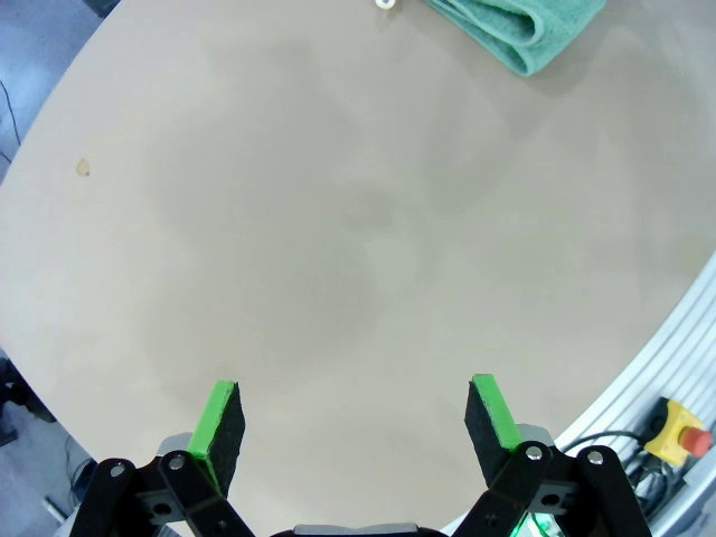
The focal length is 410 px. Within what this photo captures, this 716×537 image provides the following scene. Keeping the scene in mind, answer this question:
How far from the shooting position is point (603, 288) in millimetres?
305

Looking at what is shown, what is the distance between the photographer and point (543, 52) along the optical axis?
0.259 m

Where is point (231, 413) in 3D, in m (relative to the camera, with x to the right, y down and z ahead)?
(-0.039, 0.043, 0.118)

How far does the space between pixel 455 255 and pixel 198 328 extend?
0.220m

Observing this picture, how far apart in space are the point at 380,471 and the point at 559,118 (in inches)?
13.46

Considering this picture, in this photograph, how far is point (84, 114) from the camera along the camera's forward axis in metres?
0.302

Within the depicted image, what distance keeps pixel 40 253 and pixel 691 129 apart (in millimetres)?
657

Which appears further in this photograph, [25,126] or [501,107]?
[25,126]

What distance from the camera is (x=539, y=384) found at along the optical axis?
12.60 inches

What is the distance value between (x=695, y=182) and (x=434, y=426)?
1.117 feet

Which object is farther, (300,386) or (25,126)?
(25,126)

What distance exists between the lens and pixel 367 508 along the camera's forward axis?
0.346m

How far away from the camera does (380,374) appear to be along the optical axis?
1.065 feet

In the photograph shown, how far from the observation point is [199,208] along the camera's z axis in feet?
1.020

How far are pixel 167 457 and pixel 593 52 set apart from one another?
0.396 metres

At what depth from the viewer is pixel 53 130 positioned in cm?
30.5

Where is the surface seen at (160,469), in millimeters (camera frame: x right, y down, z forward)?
(-49, 48, 85)

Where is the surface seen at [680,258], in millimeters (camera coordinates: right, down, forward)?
(305, -16, 296)

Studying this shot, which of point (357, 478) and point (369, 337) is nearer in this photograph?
point (369, 337)

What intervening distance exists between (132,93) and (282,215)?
183 mm

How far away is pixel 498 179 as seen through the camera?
0.296 meters
